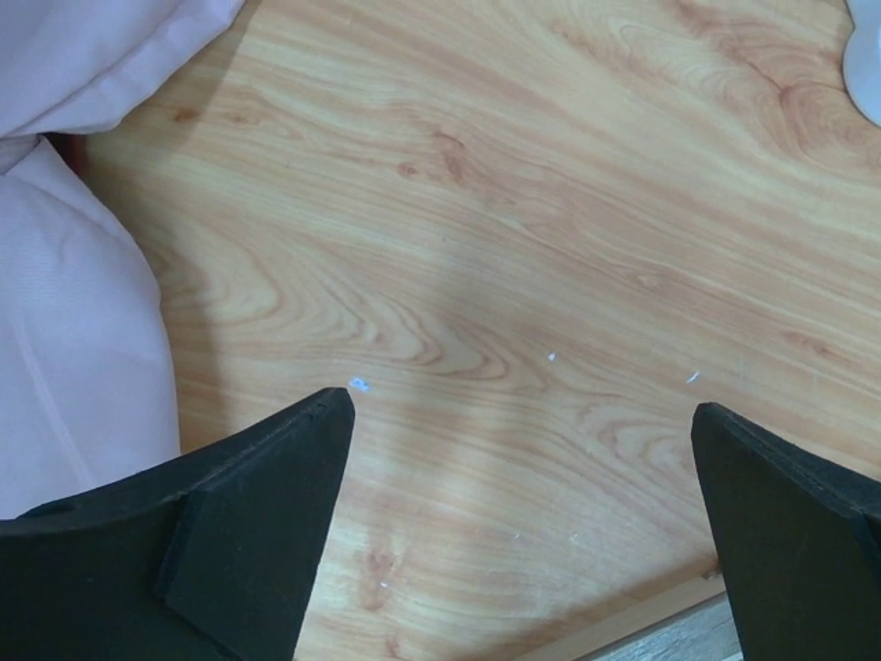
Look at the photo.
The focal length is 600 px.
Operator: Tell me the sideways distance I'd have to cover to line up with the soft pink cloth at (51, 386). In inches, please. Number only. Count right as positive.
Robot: -6.2
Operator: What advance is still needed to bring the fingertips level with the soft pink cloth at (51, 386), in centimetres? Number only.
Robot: 2.8
